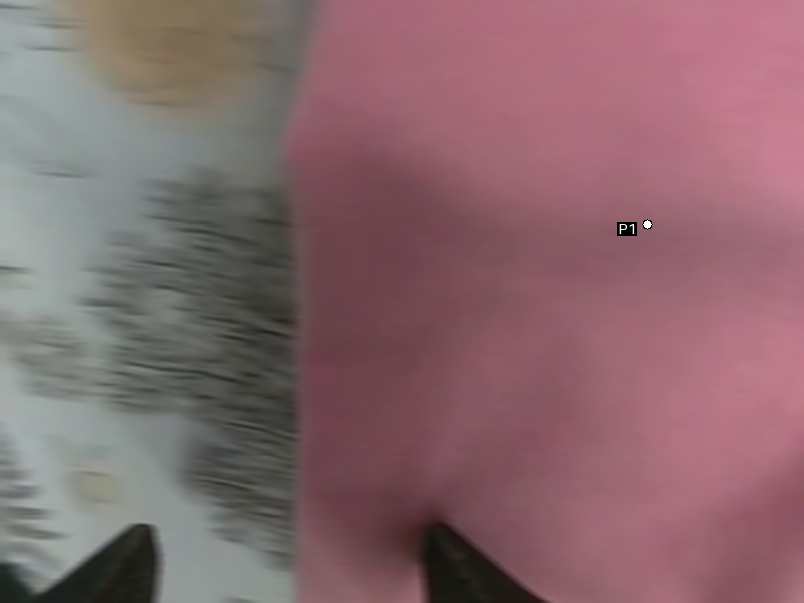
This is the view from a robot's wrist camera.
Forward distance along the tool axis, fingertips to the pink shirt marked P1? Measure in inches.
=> 0.4 in.
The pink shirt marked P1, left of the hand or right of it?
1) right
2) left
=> 1)
